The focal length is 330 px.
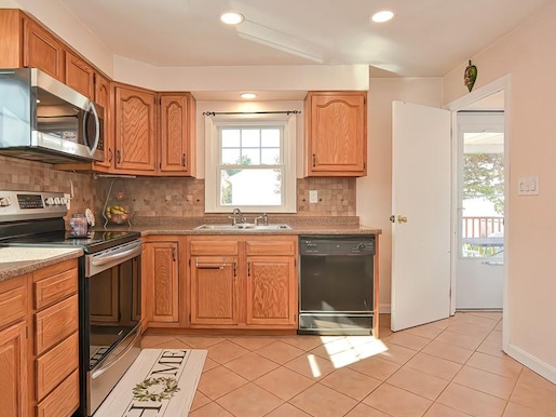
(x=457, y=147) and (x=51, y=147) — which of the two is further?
(x=457, y=147)

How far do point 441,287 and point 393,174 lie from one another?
47.8 inches

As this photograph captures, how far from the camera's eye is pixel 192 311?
2.74m

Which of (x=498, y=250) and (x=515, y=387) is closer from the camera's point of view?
(x=515, y=387)

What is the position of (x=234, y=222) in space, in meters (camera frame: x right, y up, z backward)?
(-0.43, -0.13, -3.20)

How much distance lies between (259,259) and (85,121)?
166cm

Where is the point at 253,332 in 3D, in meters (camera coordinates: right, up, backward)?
(-0.22, -1.05, -2.82)

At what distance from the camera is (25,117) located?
1.67 metres

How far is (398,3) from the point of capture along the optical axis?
2.13m

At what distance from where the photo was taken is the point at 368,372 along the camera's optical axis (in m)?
2.27

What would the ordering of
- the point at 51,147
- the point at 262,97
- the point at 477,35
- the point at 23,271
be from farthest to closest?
the point at 262,97
the point at 477,35
the point at 51,147
the point at 23,271

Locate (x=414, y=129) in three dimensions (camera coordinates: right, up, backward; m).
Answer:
(1.23, 0.73, -3.11)

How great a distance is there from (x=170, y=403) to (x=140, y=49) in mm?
2587

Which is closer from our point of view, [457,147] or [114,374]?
[114,374]

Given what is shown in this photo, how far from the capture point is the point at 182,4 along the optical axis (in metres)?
2.03

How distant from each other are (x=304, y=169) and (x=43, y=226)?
225 cm

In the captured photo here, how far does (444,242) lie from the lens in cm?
328

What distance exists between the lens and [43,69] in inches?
72.7

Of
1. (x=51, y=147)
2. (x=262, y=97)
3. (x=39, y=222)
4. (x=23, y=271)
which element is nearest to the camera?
(x=23, y=271)

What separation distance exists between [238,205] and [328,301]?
1.30 metres

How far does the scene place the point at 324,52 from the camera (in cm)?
278

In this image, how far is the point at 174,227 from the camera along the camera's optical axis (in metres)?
3.16

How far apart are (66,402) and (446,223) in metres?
3.25
